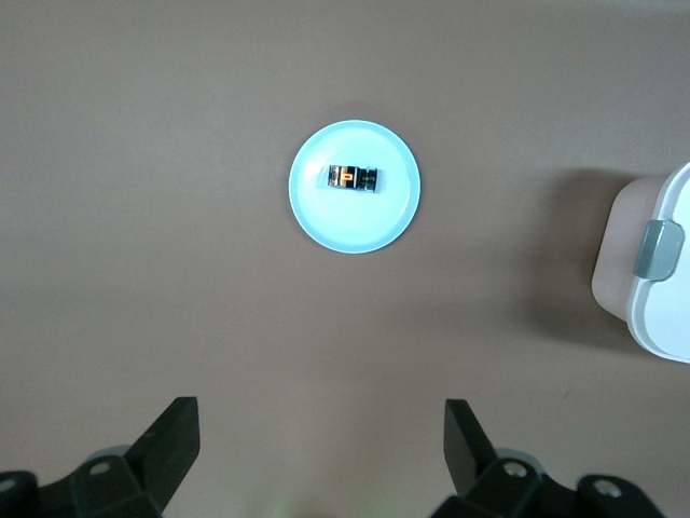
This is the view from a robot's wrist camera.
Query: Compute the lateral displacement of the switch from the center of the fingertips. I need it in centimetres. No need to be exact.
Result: right by 2 centimetres
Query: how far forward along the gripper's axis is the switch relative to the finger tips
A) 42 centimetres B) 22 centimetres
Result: A
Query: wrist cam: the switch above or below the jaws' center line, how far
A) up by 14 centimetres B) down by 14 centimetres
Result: A
